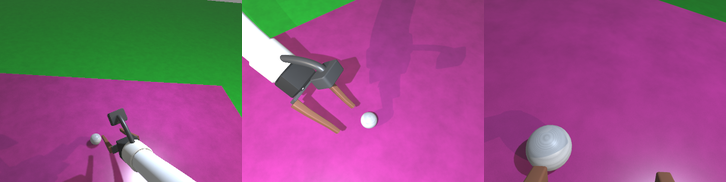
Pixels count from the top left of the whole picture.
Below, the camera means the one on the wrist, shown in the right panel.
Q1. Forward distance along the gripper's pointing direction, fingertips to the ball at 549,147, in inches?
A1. That'd be 2 in.

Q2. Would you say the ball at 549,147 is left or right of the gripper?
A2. From what I can see, left.

